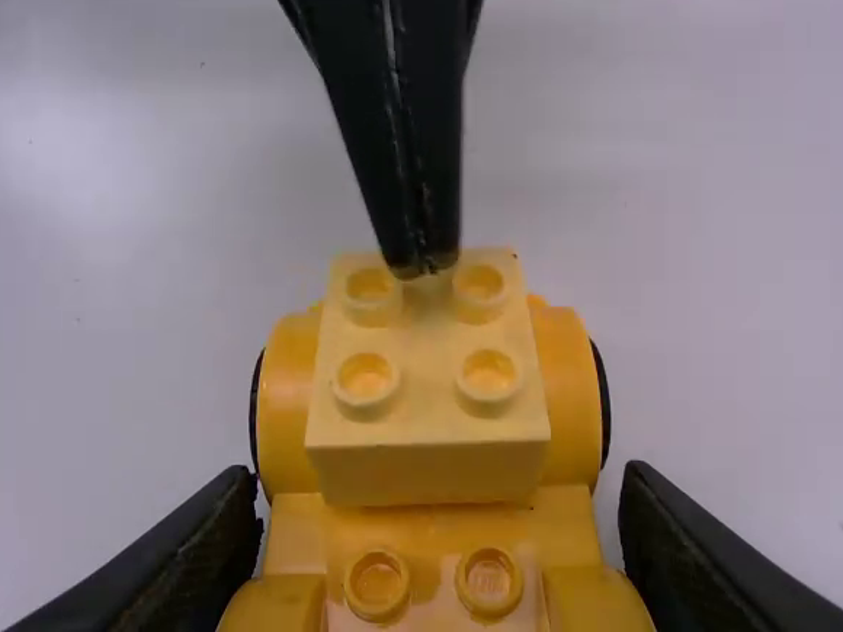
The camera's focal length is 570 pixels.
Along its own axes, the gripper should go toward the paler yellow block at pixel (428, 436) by 0.1 inches left and 0.8 inches up.
